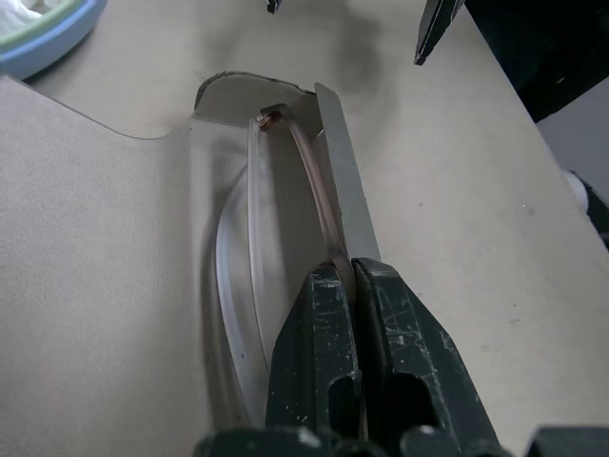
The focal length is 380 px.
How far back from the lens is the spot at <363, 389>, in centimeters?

Estimated at 6.9 cm.

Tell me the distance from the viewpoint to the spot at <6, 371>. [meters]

0.095 m from the camera.

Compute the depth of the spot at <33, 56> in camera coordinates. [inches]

6.0 in.

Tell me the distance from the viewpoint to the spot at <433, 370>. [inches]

About 2.4 in.

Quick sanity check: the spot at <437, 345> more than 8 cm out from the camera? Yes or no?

No

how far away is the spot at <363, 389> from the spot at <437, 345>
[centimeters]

That's roughly 1.6 cm.

